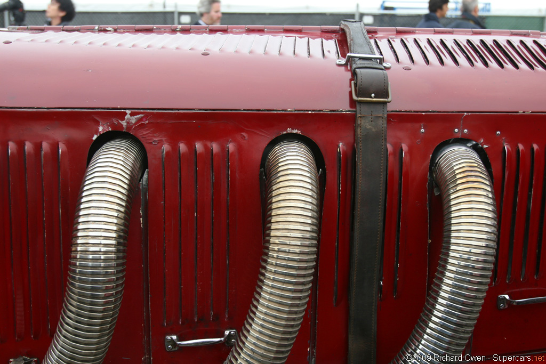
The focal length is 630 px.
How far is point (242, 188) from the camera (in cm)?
103.1
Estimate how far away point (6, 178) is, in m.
1.007
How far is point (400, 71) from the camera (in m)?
1.067
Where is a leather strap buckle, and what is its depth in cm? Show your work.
Location: (370, 98)
Edges: (352, 92), (392, 99)
Size in the image = √((392 - 352)² + (99 - 92)²) = 41 px
Physical size ≈ 6.5 cm
Distance from the camera = focal length · physical size / size in the image = 630 · 6.5 / 41 = 99.9 cm
